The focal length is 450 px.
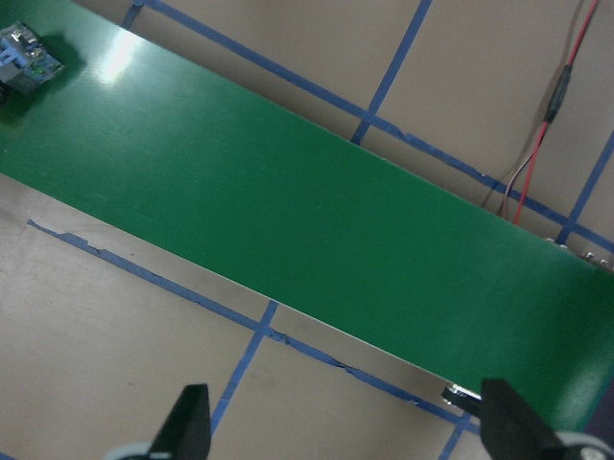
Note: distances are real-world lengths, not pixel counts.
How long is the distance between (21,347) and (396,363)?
0.384 meters

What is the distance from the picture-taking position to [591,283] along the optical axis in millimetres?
395

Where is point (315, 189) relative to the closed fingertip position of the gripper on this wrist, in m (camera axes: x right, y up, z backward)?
(-0.007, 0.092, -0.217)

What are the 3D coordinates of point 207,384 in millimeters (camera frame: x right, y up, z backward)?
(-105, -160, -462)

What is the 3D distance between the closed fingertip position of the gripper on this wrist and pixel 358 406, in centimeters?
33.9

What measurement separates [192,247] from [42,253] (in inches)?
7.04

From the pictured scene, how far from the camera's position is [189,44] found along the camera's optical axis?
42.7 centimetres

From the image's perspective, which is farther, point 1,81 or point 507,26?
point 507,26

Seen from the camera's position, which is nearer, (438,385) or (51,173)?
(51,173)

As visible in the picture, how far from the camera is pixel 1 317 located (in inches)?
17.51

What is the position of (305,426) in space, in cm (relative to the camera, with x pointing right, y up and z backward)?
(-0.4, -20.8, -47.1)

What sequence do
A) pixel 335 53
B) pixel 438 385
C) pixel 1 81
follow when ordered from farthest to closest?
pixel 438 385
pixel 335 53
pixel 1 81

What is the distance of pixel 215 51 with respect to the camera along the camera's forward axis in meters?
0.429

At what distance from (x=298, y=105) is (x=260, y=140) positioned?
0.284ft

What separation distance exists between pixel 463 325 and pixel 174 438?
0.330 metres

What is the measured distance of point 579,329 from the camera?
0.399m

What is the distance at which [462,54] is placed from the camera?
440mm

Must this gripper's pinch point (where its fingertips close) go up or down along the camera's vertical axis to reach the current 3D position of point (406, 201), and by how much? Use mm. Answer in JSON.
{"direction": "up", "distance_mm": 82}

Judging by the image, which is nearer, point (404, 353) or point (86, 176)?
point (86, 176)

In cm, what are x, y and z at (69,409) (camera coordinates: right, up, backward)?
(-24.7, -18.5, -45.8)

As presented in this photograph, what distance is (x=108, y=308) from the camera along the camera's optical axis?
44.9cm

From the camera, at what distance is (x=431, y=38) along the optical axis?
1.433 ft

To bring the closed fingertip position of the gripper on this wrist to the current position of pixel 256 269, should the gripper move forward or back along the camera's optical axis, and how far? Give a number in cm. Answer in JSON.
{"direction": "forward", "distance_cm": 21.8}

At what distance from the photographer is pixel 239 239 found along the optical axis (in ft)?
1.234

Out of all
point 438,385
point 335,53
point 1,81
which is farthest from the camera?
point 438,385

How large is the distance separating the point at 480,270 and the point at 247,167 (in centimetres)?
22.0

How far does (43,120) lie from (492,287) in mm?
403
